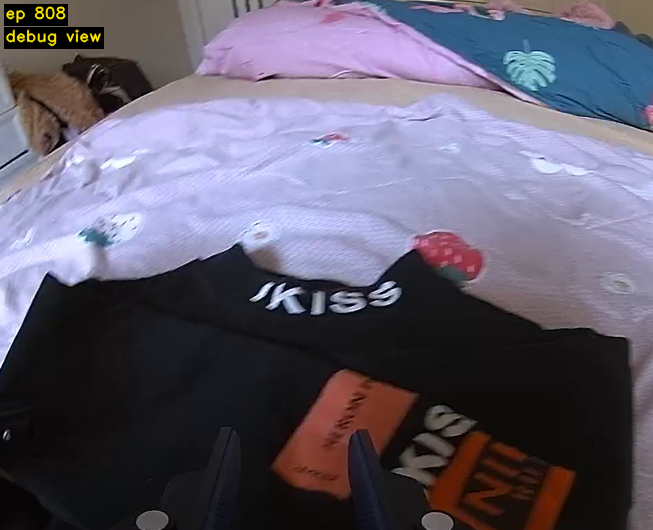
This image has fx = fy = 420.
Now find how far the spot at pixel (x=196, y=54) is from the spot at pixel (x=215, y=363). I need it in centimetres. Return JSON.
{"estimate_cm": 351.3}
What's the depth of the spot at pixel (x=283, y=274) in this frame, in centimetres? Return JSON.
{"estimate_cm": 29.5}
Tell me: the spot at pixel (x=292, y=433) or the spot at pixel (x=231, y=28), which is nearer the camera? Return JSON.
{"estimate": "spot at pixel (x=292, y=433)"}
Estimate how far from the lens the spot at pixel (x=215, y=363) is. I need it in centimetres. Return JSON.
{"estimate_cm": 21.9}
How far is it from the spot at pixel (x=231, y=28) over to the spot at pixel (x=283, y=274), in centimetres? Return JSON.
{"estimate_cm": 109.9}
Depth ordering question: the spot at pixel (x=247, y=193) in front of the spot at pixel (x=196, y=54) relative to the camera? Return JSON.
{"estimate": true}
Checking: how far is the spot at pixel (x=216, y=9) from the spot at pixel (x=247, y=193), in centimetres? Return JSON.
{"estimate_cm": 323.3}
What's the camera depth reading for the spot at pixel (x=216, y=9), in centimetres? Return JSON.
{"estimate_cm": 282.8}
